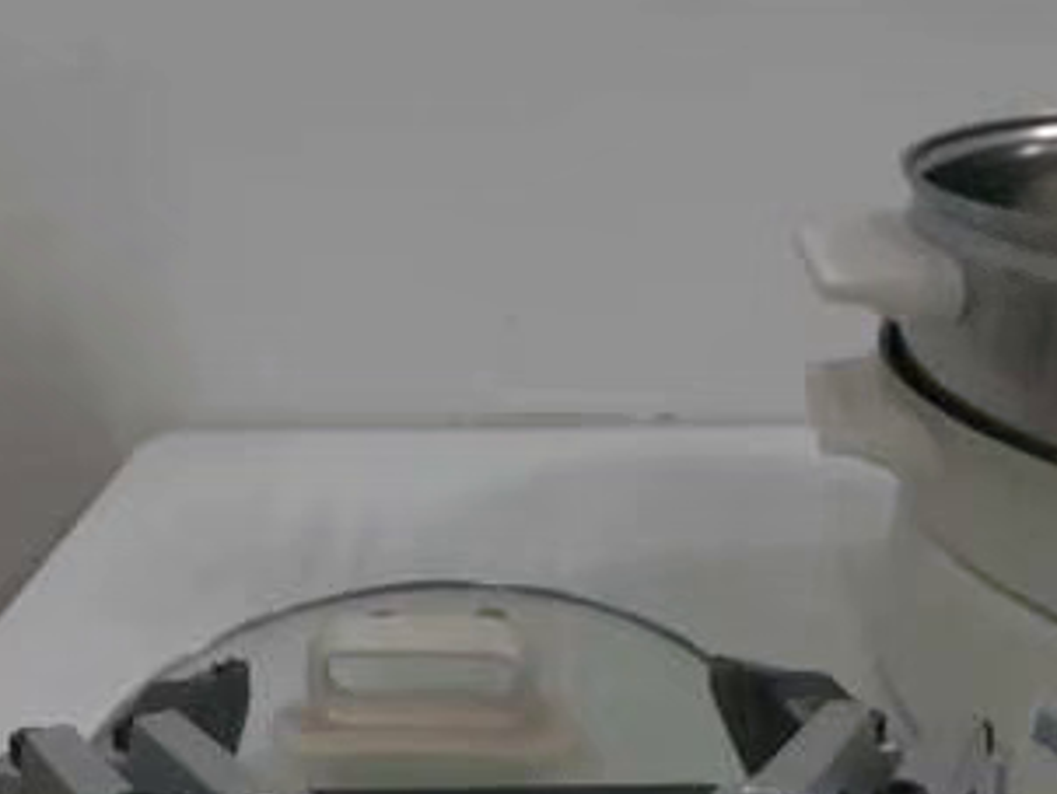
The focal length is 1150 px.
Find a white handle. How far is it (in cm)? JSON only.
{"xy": [876, 267], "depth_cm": 39.8}
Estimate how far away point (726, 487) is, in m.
0.675
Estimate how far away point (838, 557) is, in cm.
59.5
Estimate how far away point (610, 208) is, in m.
0.726
